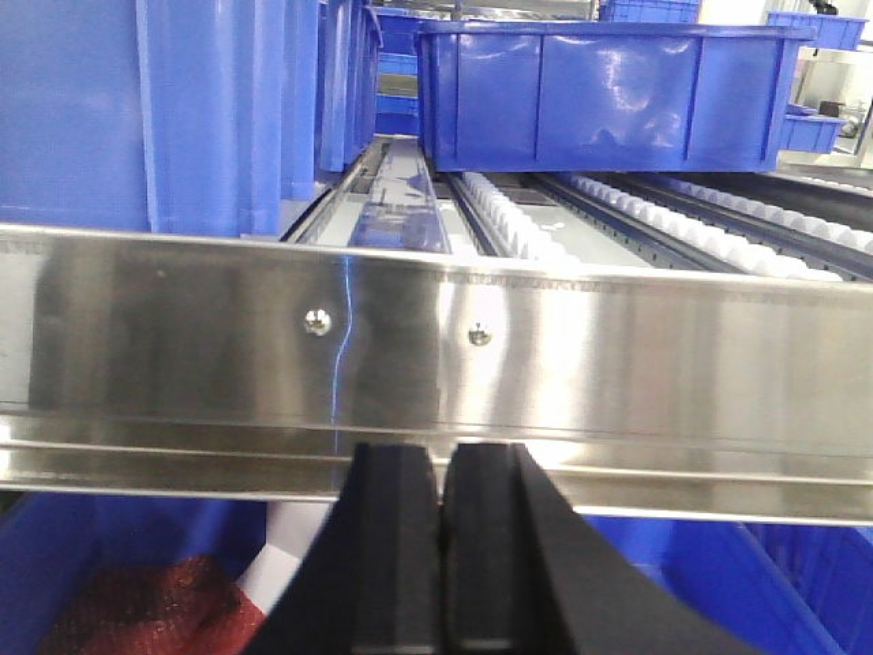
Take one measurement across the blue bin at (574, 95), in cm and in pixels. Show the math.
Real span ≈ 47.7 cm
Opposite edges: (417, 95), (788, 97)
Span in pixels = √((788 - 417)² + (97 - 95)²) = 371 px
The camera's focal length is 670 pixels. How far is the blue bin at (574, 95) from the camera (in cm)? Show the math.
Depth = focal length · real span / span in pixels = 670 · 47.7 / 371 = 86.1 cm
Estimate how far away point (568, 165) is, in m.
0.909
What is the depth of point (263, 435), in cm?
24.7
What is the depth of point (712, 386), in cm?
24.9
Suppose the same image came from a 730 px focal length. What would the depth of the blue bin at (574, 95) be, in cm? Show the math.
Depth = focal length · real span / span in pixels = 730 · 47.7 / 371 = 93.9 cm
